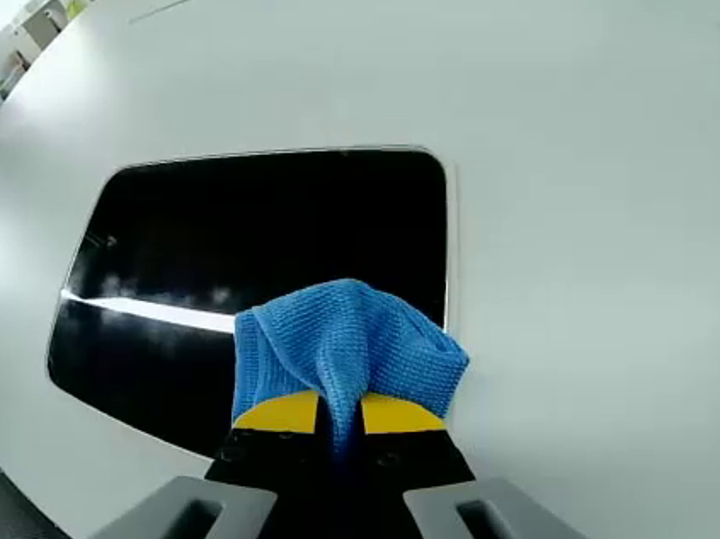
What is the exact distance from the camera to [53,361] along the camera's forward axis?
157 millimetres

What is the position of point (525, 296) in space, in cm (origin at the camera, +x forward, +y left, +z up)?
(13.9, -7.0, -1.3)

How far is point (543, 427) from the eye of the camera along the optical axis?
0.391ft

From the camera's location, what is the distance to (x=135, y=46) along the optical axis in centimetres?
30.7

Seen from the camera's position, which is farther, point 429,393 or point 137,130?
point 137,130

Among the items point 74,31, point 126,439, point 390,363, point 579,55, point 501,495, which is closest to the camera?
point 501,495

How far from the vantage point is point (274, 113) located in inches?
8.00

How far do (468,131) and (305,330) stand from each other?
0.138 metres

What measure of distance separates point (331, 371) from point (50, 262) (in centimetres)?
24.1

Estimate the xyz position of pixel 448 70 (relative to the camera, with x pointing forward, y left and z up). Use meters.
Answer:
(0.197, -0.060, 0.124)

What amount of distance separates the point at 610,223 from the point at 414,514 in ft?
0.513

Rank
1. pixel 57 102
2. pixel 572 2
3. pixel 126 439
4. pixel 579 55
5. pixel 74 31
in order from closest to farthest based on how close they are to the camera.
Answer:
pixel 126 439 < pixel 579 55 < pixel 572 2 < pixel 57 102 < pixel 74 31

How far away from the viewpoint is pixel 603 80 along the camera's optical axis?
0.589 ft

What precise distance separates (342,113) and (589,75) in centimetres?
17.6

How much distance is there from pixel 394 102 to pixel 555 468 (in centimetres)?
20.2

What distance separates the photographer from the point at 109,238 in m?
0.184

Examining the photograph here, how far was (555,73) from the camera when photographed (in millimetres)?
186

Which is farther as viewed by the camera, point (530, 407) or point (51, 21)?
point (51, 21)

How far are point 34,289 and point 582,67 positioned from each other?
43.3 centimetres

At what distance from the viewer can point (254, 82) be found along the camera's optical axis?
222 millimetres

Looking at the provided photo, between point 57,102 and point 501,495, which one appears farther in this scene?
point 57,102

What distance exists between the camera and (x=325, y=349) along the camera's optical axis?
0.332 ft

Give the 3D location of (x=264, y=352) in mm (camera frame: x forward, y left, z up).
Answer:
(107, 29, -26)
